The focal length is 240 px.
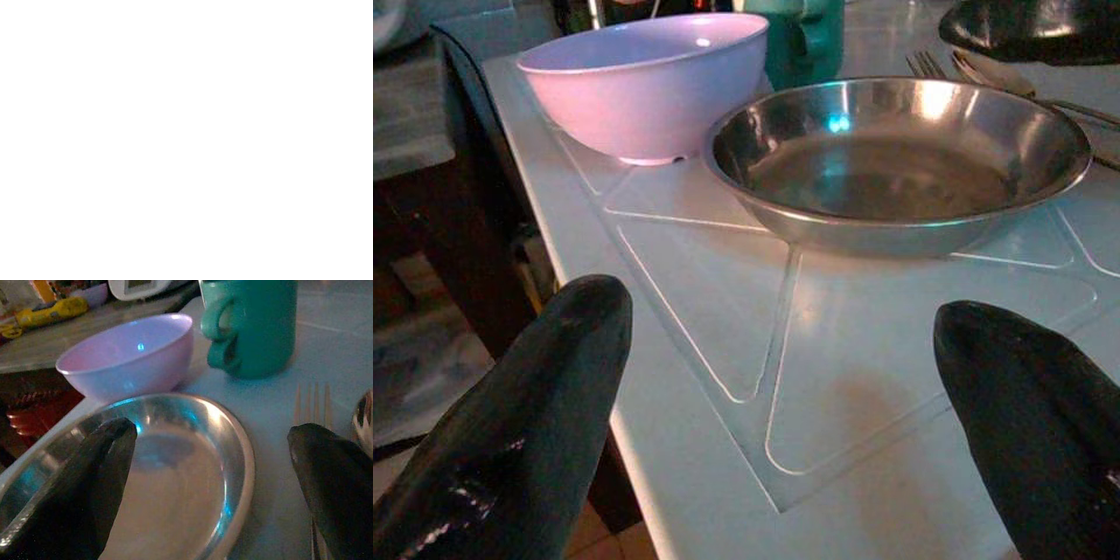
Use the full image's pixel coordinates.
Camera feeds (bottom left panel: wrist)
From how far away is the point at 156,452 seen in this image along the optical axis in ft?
0.568

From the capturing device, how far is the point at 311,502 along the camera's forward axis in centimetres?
7.8

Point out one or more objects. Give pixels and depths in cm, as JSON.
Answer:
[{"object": "fork", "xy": [315, 411], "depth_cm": 16.7}]

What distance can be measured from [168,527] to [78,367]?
18.9 centimetres

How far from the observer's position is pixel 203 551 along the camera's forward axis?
110mm

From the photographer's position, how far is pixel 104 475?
6.9 centimetres

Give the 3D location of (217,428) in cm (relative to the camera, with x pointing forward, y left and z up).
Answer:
(15.1, -2.0, -0.7)

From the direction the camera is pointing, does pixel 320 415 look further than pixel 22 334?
No

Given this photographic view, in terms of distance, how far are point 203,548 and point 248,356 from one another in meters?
0.141

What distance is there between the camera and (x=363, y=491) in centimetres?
6.1

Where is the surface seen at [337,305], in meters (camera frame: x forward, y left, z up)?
(0.319, -0.208, 0.152)

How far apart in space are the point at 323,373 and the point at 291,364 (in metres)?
0.031

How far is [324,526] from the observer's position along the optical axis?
7.1cm

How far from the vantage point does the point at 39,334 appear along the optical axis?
76.9cm

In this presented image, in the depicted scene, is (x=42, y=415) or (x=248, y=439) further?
(x=42, y=415)

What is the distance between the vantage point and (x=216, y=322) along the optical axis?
16.4cm

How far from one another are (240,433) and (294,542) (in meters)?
0.057
